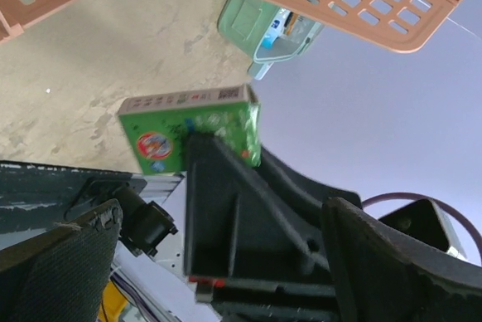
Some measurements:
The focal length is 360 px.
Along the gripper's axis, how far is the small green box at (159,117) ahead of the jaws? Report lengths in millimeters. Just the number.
25
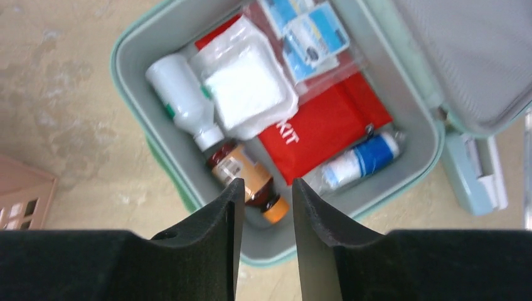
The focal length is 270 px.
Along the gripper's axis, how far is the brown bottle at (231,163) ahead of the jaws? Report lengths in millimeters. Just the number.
85
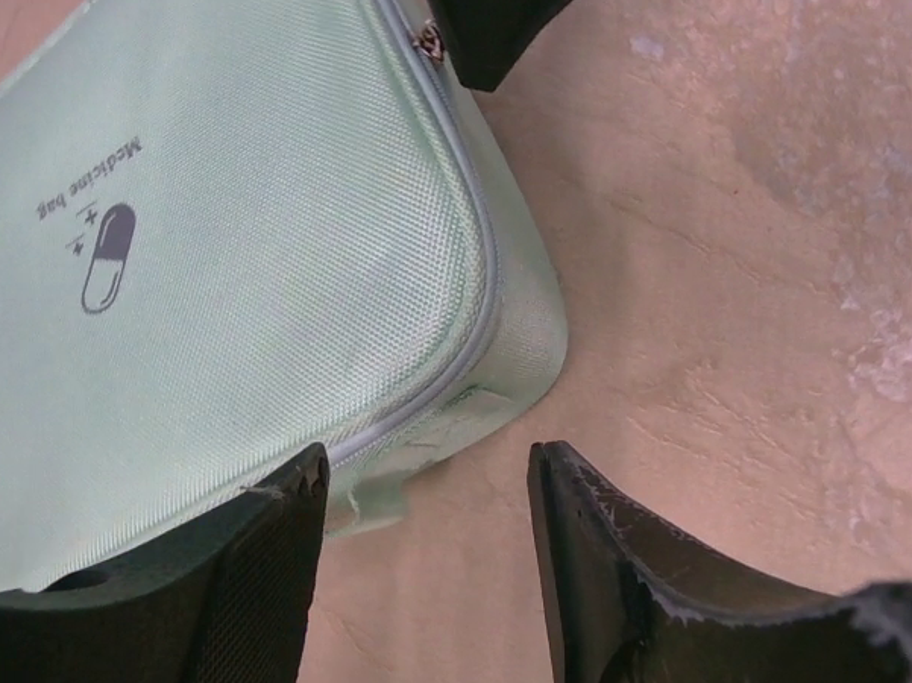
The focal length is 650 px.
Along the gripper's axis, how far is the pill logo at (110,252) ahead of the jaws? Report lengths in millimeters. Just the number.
97
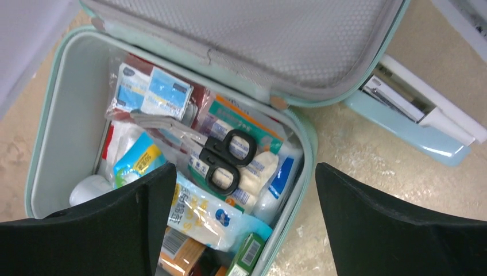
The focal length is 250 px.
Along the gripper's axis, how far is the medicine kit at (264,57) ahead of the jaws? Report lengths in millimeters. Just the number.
68
